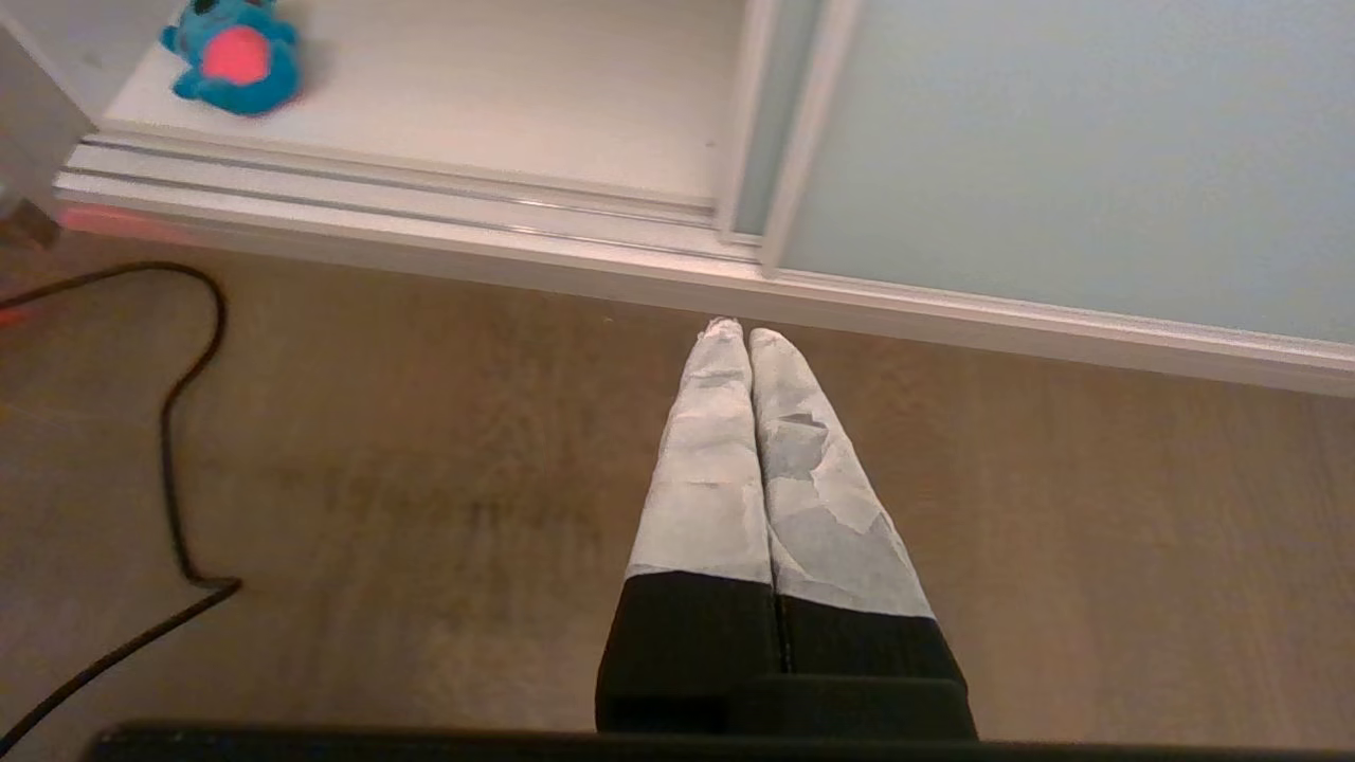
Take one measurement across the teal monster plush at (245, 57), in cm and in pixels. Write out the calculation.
Actual size ~ 13.4 cm
Endpoints: (182, 57), (296, 57)
Size in pixels = 296 - 182 = 114 px
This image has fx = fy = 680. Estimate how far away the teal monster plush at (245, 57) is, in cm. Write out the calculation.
Distance from the camera = focal length * actual size / size in pixels = 680 * 13.4 / 114 = 79.9 cm
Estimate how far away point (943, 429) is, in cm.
78.4
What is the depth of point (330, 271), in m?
0.810
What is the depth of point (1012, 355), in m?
0.833
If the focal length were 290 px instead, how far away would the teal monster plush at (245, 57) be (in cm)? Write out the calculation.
Distance from the camera = focal length * actual size / size in pixels = 290 * 13.4 / 114 = 34.1 cm
